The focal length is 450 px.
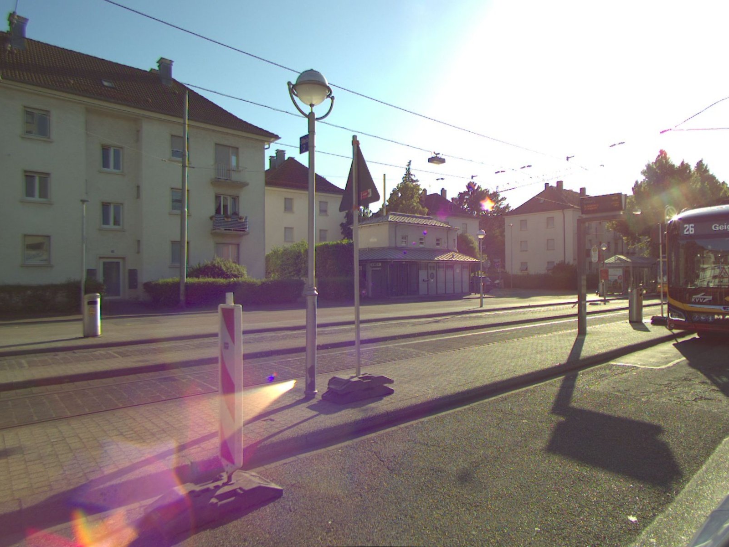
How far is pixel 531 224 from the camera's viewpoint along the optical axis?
61.9m

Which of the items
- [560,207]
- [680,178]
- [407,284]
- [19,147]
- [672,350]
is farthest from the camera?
[560,207]

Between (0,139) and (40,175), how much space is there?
2024 mm

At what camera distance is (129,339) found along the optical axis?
11.0m

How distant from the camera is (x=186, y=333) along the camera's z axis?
11.9m

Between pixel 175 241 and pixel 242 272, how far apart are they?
4.39 m

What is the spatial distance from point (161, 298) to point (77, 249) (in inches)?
204

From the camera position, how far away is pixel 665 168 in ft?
157

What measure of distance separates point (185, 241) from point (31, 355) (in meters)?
17.5

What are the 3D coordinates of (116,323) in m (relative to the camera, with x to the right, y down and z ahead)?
(-8.16, 1.59, 15.21)

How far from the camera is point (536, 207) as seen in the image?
62.3 meters

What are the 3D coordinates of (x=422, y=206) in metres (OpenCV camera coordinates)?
(7.83, -8.62, 60.18)

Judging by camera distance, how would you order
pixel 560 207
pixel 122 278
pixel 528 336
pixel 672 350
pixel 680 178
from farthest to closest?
pixel 560 207 → pixel 680 178 → pixel 122 278 → pixel 528 336 → pixel 672 350

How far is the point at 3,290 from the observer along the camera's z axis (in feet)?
58.3

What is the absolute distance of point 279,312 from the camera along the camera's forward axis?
19.3 meters

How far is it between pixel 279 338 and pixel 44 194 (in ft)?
59.3

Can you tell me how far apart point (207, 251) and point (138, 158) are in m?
5.97

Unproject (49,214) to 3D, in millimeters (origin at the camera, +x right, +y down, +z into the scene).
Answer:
(-14994, -2710, 22046)

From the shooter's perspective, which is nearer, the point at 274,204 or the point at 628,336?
the point at 628,336

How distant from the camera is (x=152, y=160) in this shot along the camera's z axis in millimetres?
25001

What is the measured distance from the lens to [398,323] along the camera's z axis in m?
14.8

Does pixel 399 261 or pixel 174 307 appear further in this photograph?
pixel 399 261

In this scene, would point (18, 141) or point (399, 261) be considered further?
point (399, 261)
